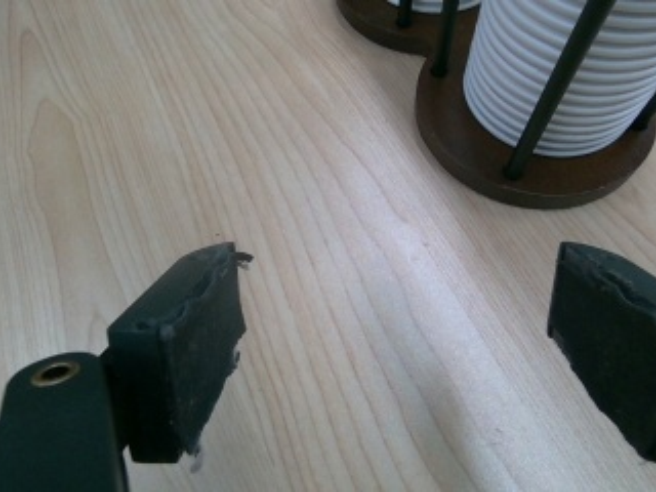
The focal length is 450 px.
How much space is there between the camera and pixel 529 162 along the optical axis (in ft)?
0.593

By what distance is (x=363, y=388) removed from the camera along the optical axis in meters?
0.159

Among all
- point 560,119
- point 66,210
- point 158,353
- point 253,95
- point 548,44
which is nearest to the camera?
point 158,353

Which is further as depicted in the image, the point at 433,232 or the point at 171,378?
the point at 433,232

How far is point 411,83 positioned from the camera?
8.74 inches

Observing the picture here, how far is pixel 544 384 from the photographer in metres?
0.153

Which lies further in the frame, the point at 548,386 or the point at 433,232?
the point at 433,232

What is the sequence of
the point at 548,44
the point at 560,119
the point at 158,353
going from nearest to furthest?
the point at 158,353 → the point at 548,44 → the point at 560,119

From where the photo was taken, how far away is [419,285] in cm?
17.4

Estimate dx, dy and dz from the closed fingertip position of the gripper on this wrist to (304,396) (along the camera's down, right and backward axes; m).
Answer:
(0.047, -0.025, -0.048)

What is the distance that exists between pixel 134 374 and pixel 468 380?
0.122 m

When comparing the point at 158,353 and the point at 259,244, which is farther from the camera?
the point at 259,244

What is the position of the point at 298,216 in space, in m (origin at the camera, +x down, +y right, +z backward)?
(-0.013, -0.012, -0.193)

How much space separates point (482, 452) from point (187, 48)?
0.240 m

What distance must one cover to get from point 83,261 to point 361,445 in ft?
0.445

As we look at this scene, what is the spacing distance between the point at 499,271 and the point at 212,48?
0.621 ft

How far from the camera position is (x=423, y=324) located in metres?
0.167

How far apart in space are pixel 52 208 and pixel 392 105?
0.163m

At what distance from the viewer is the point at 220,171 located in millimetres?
207

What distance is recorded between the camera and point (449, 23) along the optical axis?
183 millimetres

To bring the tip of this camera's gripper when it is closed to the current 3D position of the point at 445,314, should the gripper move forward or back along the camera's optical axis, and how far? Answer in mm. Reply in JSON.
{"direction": "forward", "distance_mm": 56}

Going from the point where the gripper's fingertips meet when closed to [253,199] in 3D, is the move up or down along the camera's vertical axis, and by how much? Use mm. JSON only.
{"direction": "up", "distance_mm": 27}

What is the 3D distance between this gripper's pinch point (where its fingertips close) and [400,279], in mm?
66

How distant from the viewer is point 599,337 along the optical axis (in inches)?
3.08

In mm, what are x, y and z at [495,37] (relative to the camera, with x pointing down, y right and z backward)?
(-78, 62, -161)

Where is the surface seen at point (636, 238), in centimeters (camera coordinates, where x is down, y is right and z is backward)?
(-0.3, 12.7, -17.4)
